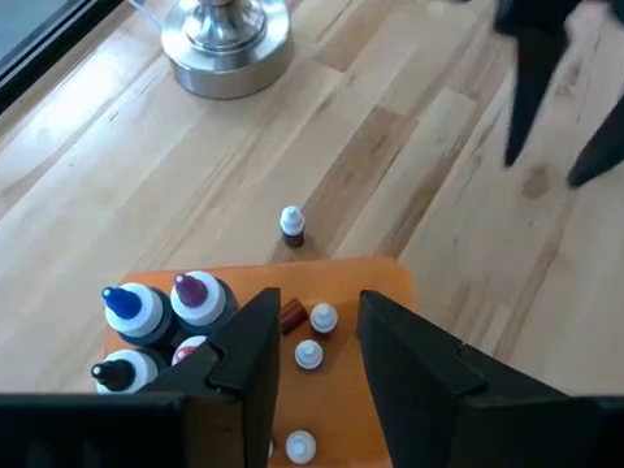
| depth of the point at (x=386, y=242) | 345 mm |
| the point at (x=212, y=199) depth from viewpoint | 365 mm |
| the point at (x=265, y=76) z-depth | 404 mm |
| depth reading for the point at (x=83, y=230) | 355 mm |
| spatial distance the point at (x=265, y=76) to the point at (x=13, y=83) | 267 mm |
| estimated 3D distance, the point at (x=83, y=230) to the point at (x=212, y=199) | 116 mm |
| the point at (x=551, y=252) z distance from camera | 338 mm |
| distance camera to the point at (x=13, y=83) | 419 mm |
